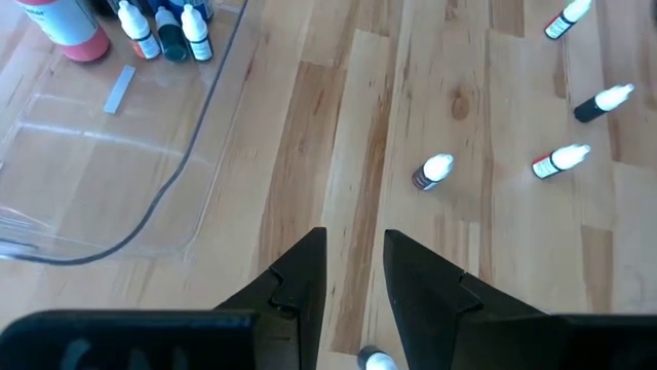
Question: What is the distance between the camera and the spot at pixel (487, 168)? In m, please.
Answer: roughly 0.295 meters

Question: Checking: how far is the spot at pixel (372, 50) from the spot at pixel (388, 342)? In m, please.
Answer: roughly 0.253 meters

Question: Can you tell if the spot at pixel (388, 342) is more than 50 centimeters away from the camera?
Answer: no

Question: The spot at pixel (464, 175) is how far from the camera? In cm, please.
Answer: roughly 28.9 centimeters

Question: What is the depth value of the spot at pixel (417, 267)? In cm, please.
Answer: roughly 7.8 centimeters

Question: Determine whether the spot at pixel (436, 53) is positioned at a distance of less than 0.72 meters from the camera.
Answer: yes

